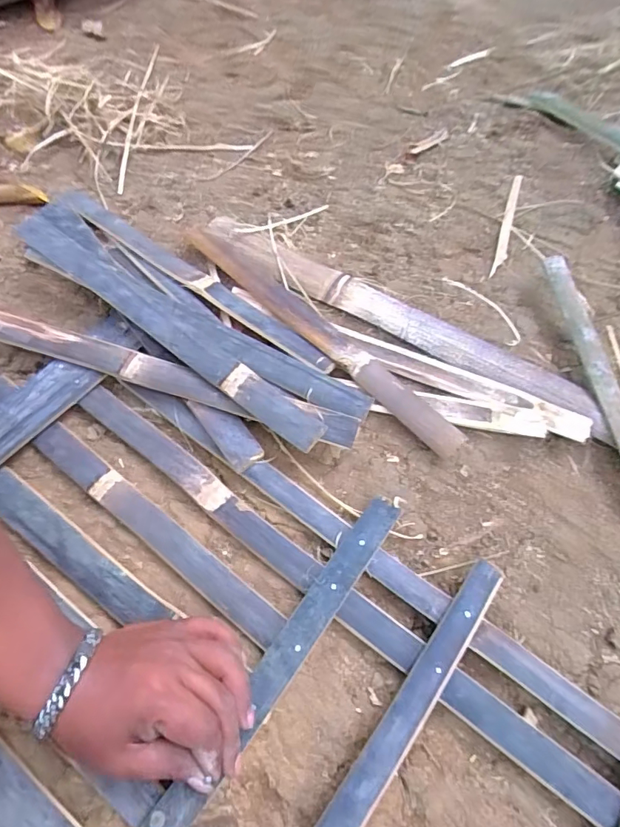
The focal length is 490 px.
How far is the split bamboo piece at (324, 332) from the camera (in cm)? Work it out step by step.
Edge pixels: (195, 229), (459, 452)
Actual size: about 37.1 cm
Size in pixels = sqrt((459 - 195)^2 + (452 - 229)^2) = 346 px
Depth = focal length * actual size / size in pixels = 490 * 37.1 / 346 = 52.5 cm
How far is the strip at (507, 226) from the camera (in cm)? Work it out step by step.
Edge pixels: (517, 175), (494, 274)
Actual size: about 13.3 cm
Size in pixels = sqrt((517 - 494)^2 + (274 - 175)^2) = 102 px
Depth = focal length * actual size / size in pixels = 490 * 13.3 / 102 = 63.9 cm
